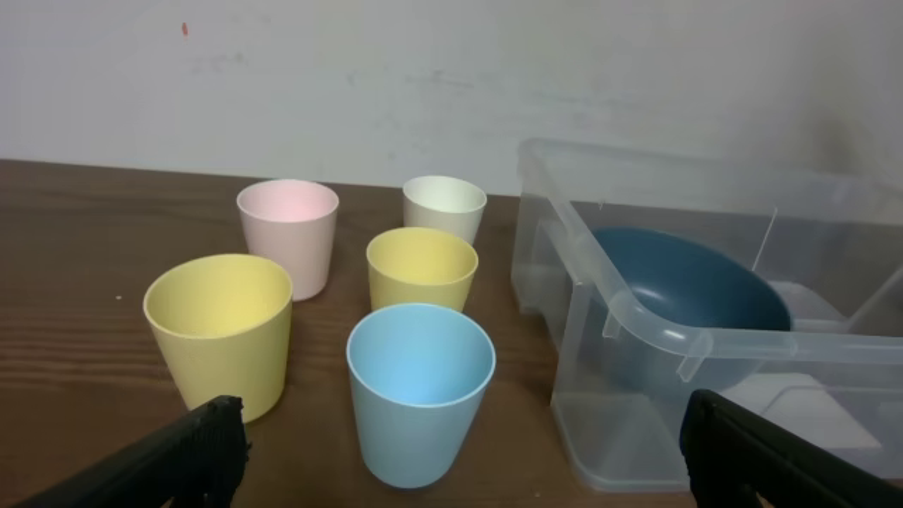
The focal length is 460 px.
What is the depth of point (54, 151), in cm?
53.7
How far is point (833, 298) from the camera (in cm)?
48.4
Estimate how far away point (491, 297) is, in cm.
43.0
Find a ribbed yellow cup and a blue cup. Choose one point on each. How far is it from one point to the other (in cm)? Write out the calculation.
Ribbed yellow cup: at (217, 302), depth ~ 29.2 cm
Blue cup: at (421, 352), depth ~ 27.6 cm
Difference in the image plane ~ 13.4 cm
Depth difference = 29.2 - 27.6 = 1.6 cm
Distance = sqrt(difference in the image plane**2 + depth difference**2) = sqrt(13.4**2 + 1.6**2) = 13.5 cm
